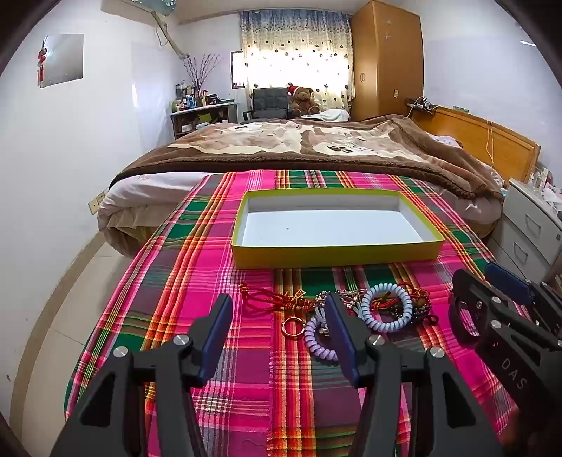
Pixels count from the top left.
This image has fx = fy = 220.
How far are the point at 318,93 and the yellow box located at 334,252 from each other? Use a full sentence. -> The vector from the point at 318,93 to the yellow box located at 334,252 has a length of 270.9 cm.
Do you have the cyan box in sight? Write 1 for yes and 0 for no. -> 0
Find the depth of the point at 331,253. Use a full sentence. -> The point at 331,253 has a depth from the camera of 23.2 cm.
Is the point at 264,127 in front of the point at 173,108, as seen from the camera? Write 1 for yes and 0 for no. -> 1
